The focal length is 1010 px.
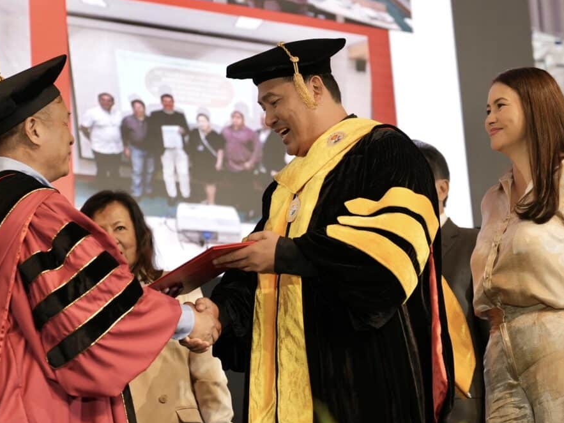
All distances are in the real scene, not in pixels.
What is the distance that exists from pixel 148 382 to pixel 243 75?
1.19m

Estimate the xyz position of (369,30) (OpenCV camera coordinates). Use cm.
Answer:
(45, -92, 517)

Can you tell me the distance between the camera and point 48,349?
2598mm

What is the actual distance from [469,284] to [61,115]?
5.55 feet

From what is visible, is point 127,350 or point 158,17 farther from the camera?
point 158,17

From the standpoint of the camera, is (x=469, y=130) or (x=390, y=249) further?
(x=469, y=130)

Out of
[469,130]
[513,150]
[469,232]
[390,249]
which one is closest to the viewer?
[390,249]

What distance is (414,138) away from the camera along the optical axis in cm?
511

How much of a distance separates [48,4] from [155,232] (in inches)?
42.8

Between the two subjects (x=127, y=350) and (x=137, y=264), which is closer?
(x=127, y=350)

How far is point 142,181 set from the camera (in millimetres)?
4402

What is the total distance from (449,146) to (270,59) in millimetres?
2479

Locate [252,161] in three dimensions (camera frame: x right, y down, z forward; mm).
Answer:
(-137, -233, 4702)

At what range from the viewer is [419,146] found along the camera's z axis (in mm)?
4229

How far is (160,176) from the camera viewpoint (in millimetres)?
4454

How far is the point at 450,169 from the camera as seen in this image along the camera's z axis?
5260 millimetres

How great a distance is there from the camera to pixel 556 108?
3.31 m

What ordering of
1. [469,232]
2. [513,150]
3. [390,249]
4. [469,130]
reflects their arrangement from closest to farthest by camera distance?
1. [390,249]
2. [513,150]
3. [469,232]
4. [469,130]

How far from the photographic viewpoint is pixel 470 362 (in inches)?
131

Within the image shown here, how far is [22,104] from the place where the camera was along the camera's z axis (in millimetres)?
2908

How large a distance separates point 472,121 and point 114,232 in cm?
241

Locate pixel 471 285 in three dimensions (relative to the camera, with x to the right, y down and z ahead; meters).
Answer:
(0.71, 0.28, 3.82)

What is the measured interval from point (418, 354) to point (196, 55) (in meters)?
2.34
